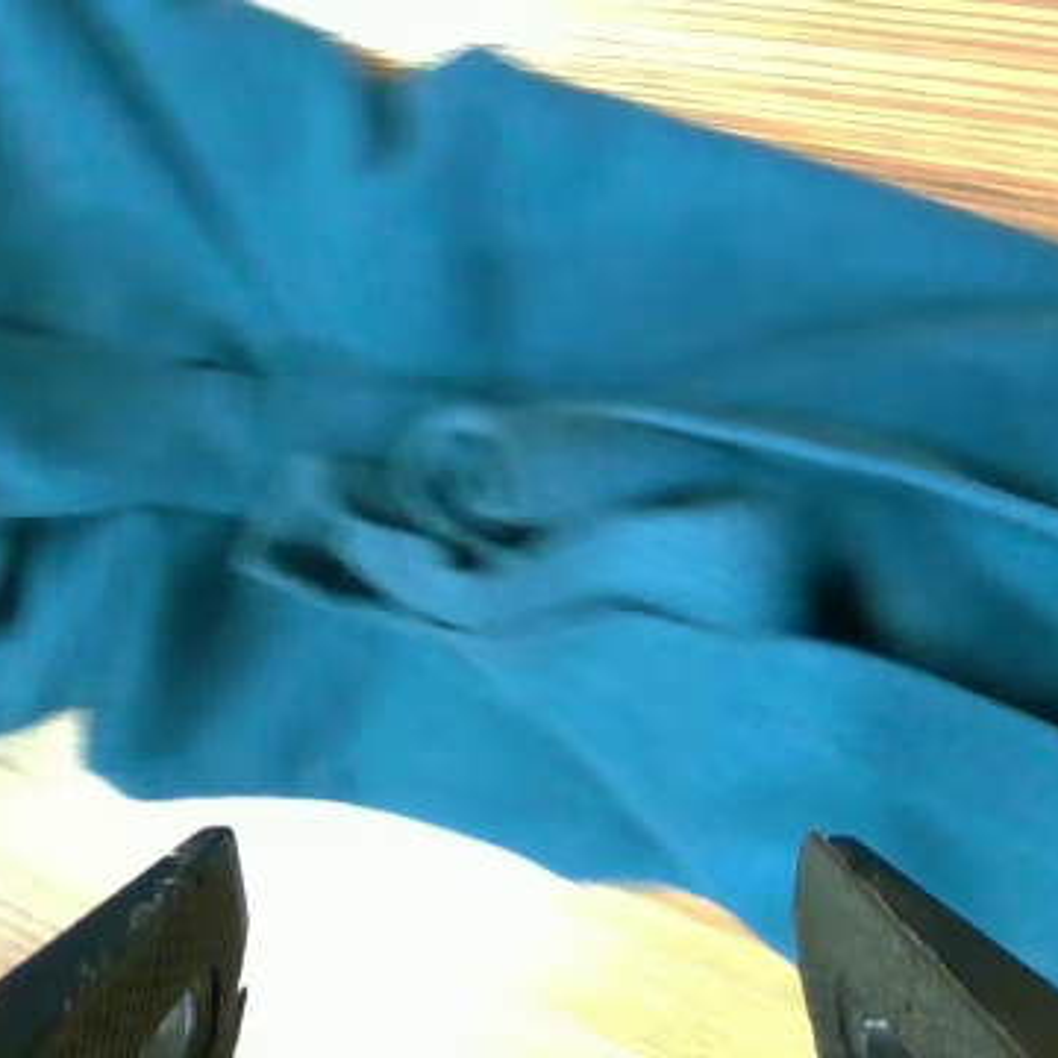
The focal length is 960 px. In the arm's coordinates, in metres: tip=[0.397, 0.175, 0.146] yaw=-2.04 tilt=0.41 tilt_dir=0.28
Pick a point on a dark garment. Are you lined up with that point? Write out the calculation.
Dark garment: at (565, 486)
Going straight down, the gripper lands at: (694, 627)
Gap right in the picture ≈ -0.028 m
Gap up in the picture ≈ 0.028 m
Picture right, in the arm's axes = (cos(yaw), sin(yaw)) = (cos(-2.04), sin(-2.04)) = (-0.452, -0.892)
Picture up, in the arm's axes = (-sin(yaw), cos(yaw)) = (0.892, -0.452)
Move = gap right · picture right + gap up · picture up = -0.028 · (-0.452, -0.892) + 0.028 · (0.892, -0.452) = (0.038, 0.012) m
Goal = tip + move = (0.397, 0.175) + (0.038, 0.012) = (0.435, 0.187) m
Distance to move = √(0.038² + 0.012²) = 0.040 m
Lined up (within 0.02 m)? 0.040 ≥ 0.02, so no
